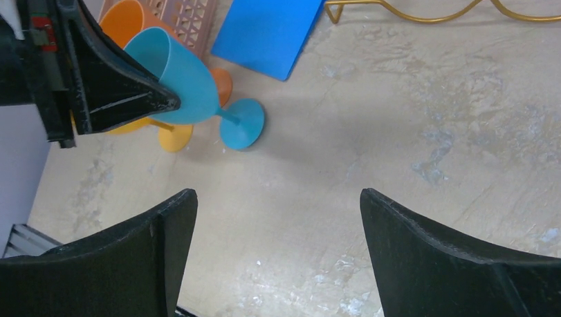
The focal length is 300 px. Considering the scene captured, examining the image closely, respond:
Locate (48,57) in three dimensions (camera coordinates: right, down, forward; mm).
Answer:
(-137, -60, 177)

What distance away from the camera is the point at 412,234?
0.299 ft

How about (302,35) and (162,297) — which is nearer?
(162,297)

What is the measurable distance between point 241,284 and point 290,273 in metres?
0.07

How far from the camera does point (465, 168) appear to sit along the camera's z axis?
0.979 feet

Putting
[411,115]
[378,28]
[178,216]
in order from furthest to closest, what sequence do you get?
1. [378,28]
2. [411,115]
3. [178,216]

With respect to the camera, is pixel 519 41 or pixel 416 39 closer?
pixel 519 41

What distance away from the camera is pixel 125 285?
0.08m

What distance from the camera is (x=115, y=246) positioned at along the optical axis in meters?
0.08

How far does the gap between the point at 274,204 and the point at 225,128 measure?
134 millimetres

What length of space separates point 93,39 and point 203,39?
1.088 feet

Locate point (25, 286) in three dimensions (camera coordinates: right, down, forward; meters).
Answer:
(-0.043, 0.022, 0.050)

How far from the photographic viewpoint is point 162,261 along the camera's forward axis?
0.10 m

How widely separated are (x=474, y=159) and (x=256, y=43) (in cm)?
32.4

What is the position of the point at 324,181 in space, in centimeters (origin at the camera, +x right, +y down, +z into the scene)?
(5.3, 2.8, 36.2)

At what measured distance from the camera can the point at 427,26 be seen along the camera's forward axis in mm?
345

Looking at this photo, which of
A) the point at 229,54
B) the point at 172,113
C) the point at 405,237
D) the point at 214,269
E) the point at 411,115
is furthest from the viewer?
the point at 229,54

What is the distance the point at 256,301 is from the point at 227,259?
68 mm

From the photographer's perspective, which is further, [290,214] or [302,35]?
[302,35]

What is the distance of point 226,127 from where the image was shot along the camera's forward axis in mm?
433

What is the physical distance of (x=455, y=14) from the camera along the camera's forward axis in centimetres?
32.3

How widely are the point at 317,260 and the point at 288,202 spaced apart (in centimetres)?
7.9

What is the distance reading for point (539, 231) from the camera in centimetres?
26.3
